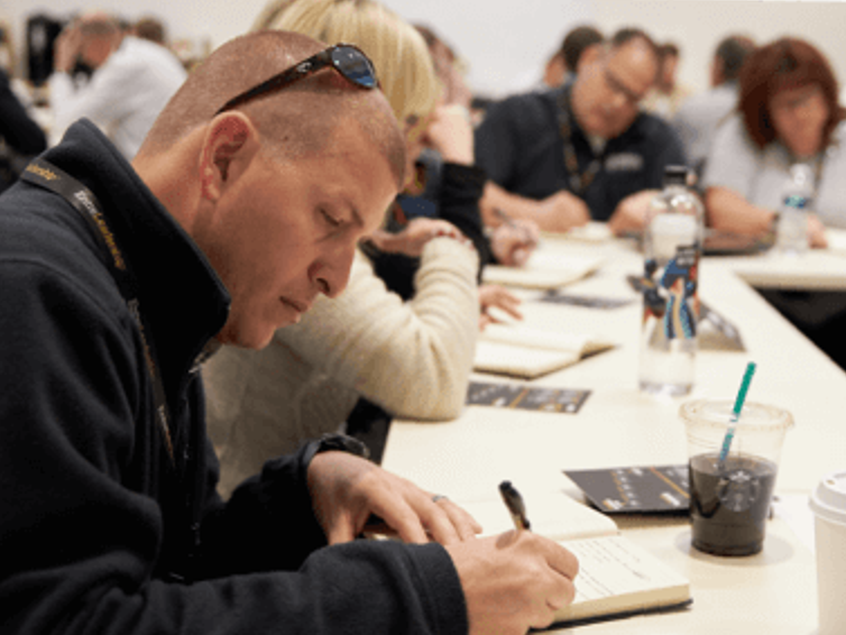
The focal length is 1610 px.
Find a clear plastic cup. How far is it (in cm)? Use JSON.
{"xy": [734, 474], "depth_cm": 137.2}
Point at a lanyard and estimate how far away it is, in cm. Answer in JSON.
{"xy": [113, 265], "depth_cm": 116.8}
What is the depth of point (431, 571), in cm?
115.3
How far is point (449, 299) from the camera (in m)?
1.845
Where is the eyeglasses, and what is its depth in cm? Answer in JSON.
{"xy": [315, 63], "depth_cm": 124.3}
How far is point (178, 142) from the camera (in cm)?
125.0
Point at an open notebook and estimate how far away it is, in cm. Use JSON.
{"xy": [598, 555], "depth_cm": 133.5}
